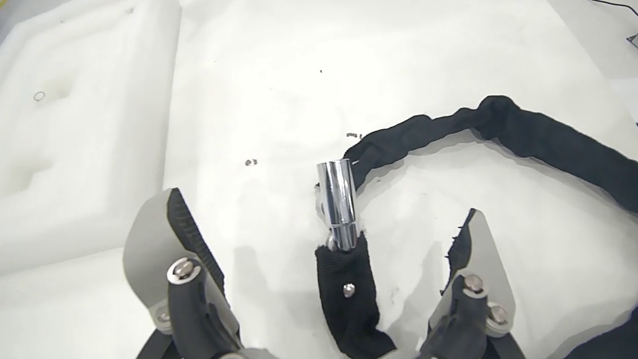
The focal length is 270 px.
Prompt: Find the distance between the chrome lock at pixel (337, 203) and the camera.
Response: 13.4 centimeters.

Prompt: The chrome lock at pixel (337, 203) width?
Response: 1.8 centimeters.

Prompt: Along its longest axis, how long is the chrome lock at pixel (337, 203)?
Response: 4.7 centimeters.

